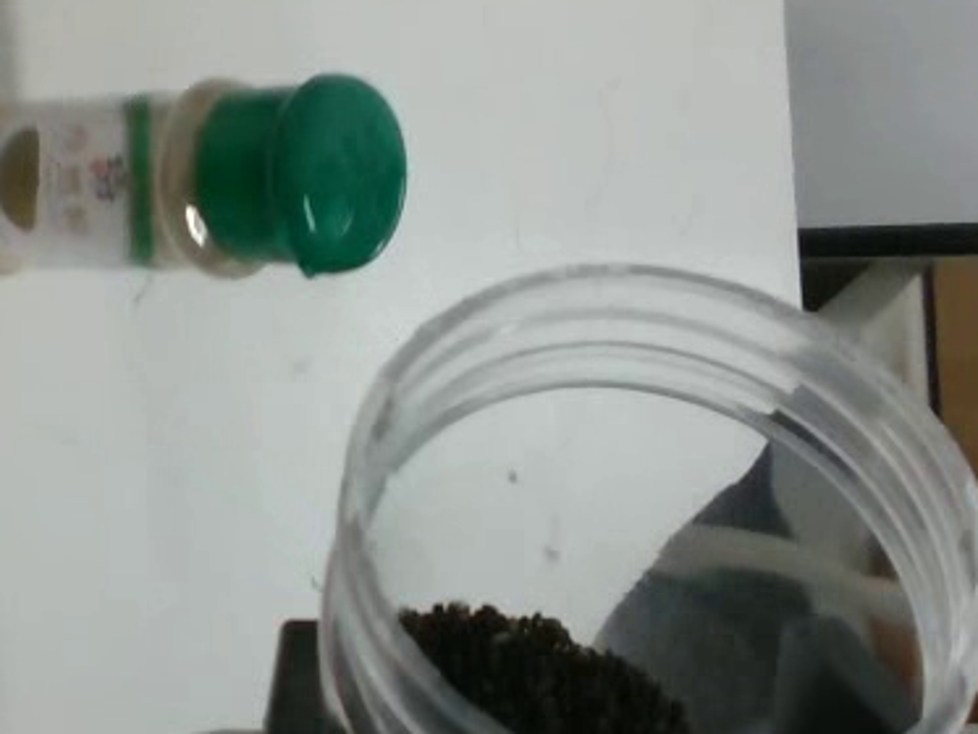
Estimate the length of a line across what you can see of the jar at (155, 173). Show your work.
Real size: about 3.2 cm
Endpoints: (153, 95), (159, 266)
Apparent size = sqrt((159 - 153)^2 + (266 - 95)^2) = 171 px
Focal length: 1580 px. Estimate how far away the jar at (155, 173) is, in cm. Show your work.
Distance = focal length * real size / apparent size = 1580 * 3.2 / 171 = 29.6 cm
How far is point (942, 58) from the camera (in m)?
1.096
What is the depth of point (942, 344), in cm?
129.7
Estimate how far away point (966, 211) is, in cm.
113.7
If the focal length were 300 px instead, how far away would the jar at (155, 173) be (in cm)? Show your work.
Distance = focal length * real size / apparent size = 300 * 3.2 / 171 = 5.6 cm
